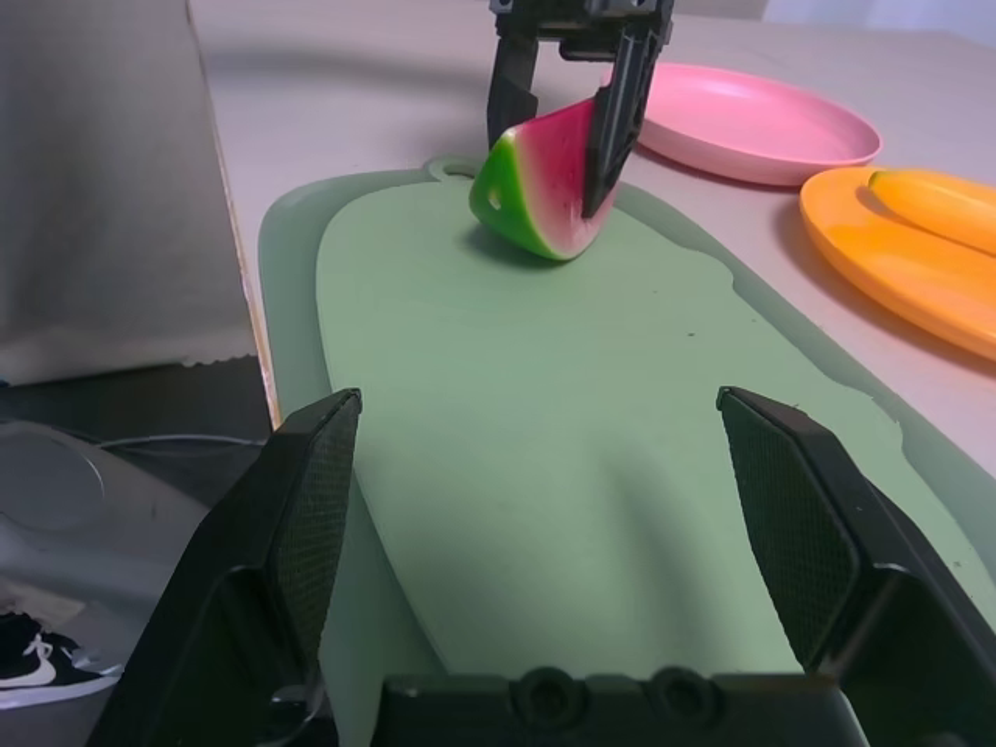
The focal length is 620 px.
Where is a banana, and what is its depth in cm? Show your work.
Position in the image: (945, 206)
Edges: (927, 229), (947, 175)
Apparent size = √((947 - 927)² + (229 - 175)²) = 58 px
Actual size ≈ 3.2 cm
Depth = focal length × actual size / apparent size = 620 × 3.2 / 58 = 34.2 cm
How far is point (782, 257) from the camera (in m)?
0.31
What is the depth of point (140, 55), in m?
0.89
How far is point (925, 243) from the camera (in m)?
0.33
